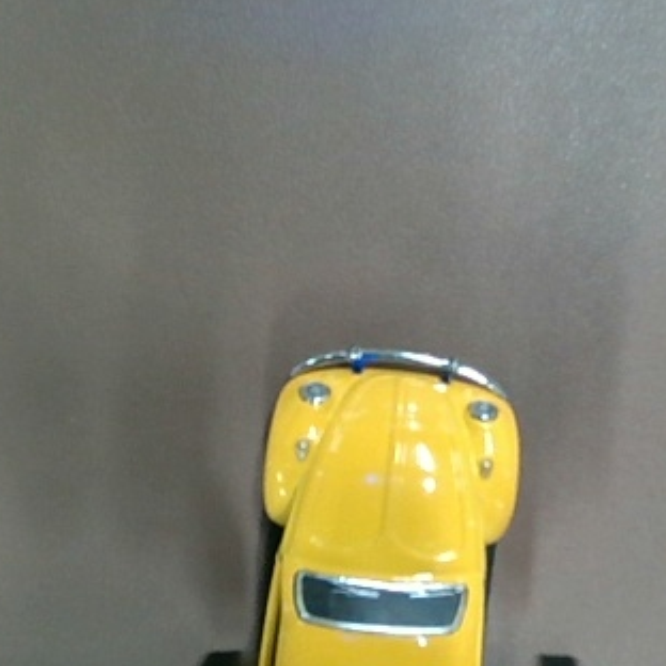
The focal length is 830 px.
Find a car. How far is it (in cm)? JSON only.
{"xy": [391, 477], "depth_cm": 14.1}
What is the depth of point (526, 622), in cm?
17.6
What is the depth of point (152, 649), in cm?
17.0
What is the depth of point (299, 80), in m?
0.154
